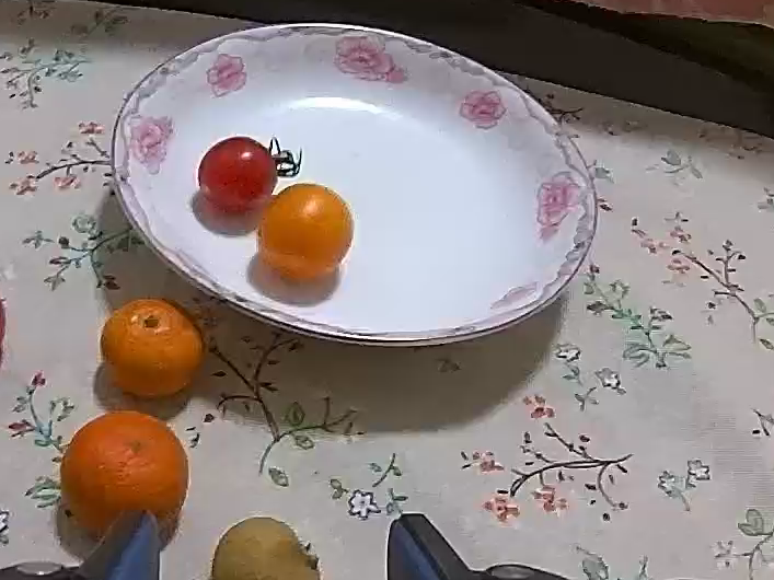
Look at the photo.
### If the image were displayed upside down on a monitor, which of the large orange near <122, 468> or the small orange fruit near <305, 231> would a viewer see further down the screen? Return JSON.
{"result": "the small orange fruit"}

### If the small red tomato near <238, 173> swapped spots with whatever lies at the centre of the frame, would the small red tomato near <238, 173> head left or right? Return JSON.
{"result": "right"}

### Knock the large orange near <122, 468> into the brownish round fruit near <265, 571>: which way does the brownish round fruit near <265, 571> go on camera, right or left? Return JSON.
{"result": "right"}

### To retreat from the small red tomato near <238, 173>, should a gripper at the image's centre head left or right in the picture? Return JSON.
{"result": "right"}

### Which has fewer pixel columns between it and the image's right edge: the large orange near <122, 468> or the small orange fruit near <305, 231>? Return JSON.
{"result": "the small orange fruit"}

